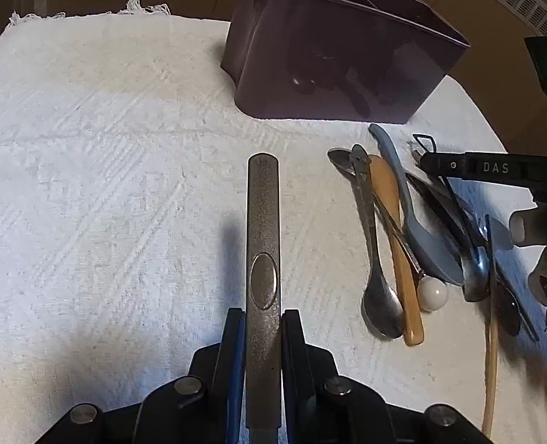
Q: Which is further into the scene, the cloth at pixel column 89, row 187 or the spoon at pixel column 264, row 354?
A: cloth
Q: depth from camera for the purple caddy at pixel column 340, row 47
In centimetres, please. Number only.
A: 20.6
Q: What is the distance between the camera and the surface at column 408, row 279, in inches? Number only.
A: 8.1
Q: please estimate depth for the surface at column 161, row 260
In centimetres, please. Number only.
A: 16.7
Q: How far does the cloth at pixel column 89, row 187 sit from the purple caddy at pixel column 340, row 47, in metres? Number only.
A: 0.180
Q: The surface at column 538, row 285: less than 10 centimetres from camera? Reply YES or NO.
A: NO
